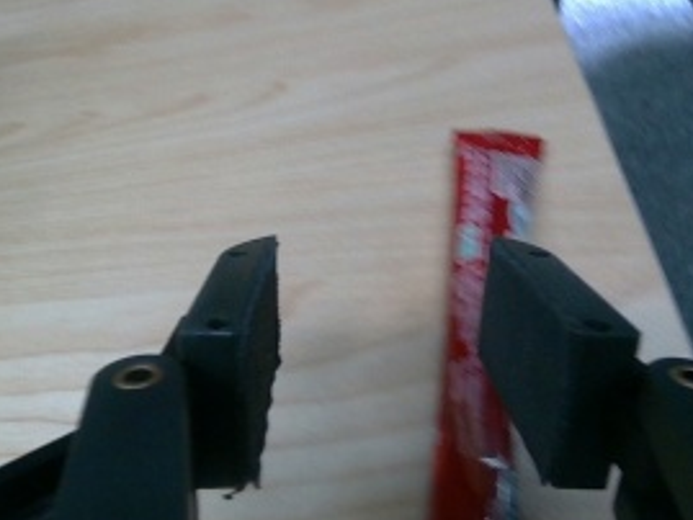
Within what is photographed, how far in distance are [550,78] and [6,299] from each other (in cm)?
19.6

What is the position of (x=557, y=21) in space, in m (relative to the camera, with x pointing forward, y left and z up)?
(0.214, -0.080, 0.090)

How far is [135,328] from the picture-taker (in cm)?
16.1

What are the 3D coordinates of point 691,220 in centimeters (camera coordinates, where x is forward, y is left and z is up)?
(88.6, -53.6, 6.2)

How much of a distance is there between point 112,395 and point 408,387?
8.5cm

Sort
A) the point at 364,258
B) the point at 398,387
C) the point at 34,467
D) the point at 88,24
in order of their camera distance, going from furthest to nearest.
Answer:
the point at 88,24 → the point at 364,258 → the point at 398,387 → the point at 34,467

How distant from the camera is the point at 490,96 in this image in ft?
0.641

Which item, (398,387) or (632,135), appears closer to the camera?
(398,387)

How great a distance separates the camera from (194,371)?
7.4 centimetres

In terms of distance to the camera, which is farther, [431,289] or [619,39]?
[619,39]

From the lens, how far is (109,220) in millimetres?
191

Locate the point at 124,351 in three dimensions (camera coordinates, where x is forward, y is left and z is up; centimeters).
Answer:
(15.6, 6.3, -2.6)

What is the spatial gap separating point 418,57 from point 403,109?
31 millimetres

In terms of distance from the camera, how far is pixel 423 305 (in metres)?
0.150

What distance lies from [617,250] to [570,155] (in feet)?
0.122

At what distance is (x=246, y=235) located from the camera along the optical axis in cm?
17.6

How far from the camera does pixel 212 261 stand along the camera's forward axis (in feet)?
0.563

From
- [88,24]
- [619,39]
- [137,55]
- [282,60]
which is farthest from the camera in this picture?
[619,39]

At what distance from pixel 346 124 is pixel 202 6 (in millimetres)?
127

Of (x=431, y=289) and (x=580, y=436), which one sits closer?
(x=580, y=436)

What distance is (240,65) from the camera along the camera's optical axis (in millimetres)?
234

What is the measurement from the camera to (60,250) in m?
0.185

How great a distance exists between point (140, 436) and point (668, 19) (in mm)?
1426
